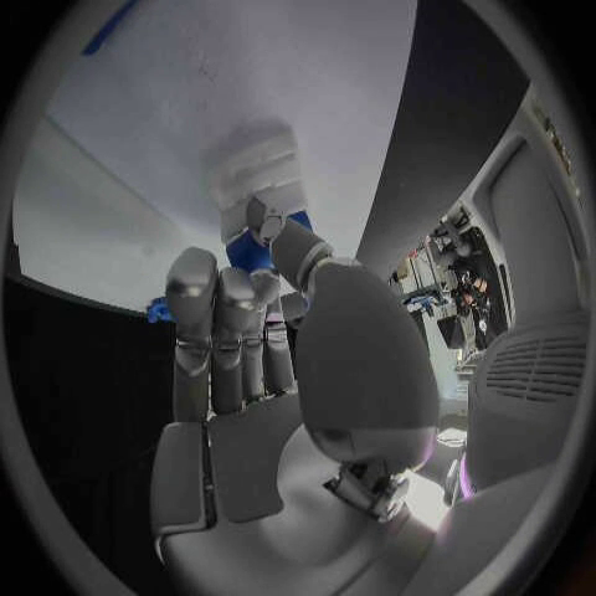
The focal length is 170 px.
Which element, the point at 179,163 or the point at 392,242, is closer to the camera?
the point at 179,163

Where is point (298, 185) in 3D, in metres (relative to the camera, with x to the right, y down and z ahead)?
(0.004, -0.061, 0.105)

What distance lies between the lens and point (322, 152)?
0.294 ft

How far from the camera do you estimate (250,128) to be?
0.225ft

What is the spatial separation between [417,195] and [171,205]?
0.231 meters

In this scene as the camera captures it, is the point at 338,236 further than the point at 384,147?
Yes

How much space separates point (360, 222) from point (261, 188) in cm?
12.0

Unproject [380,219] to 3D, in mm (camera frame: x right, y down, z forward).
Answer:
(102, -74, 173)

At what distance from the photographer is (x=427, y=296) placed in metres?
0.969

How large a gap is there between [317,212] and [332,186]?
0.089 ft

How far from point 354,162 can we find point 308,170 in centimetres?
3.4

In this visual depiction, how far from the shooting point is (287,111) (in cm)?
6.4

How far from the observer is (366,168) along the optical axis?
0.104 meters

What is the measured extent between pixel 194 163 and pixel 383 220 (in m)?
0.195

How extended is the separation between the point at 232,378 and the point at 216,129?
10.7 centimetres

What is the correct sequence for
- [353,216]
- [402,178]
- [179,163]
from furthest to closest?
[353,216] > [402,178] > [179,163]

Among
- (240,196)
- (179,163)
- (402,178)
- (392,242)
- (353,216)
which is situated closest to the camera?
(179,163)

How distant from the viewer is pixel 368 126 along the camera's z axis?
2.94 inches

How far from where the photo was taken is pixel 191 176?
82 millimetres

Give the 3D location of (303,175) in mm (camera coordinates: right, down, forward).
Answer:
(7, -68, 104)

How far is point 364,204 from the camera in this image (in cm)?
14.2

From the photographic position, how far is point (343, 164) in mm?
100
